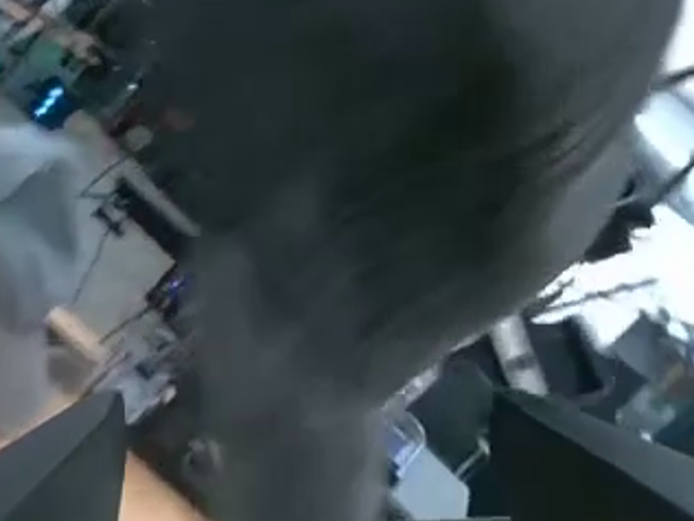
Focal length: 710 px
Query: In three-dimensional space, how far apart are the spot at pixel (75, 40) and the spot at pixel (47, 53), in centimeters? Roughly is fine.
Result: about 20 centimeters
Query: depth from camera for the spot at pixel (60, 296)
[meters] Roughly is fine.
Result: about 0.55 meters
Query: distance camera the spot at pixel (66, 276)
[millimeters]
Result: about 560 millimeters
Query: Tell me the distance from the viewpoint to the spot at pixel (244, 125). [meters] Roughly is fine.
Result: about 0.09 meters
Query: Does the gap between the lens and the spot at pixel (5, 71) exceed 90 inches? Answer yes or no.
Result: yes
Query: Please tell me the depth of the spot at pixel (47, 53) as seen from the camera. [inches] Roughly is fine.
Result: about 166 inches
